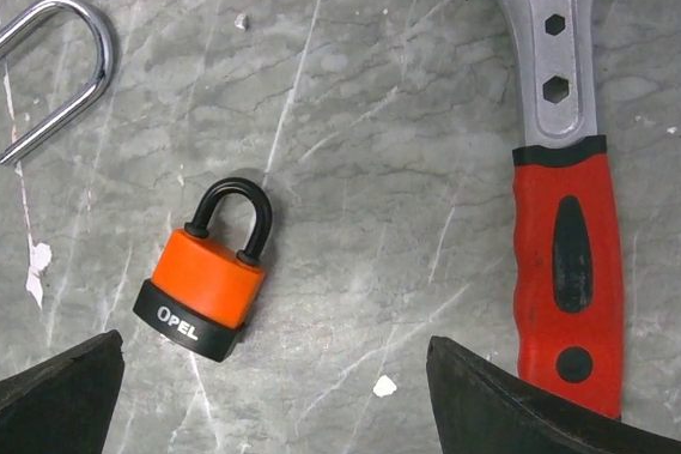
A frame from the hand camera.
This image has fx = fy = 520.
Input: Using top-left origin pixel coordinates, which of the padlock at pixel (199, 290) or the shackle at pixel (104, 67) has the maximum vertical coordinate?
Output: The padlock
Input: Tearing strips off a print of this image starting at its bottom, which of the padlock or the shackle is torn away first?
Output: The padlock
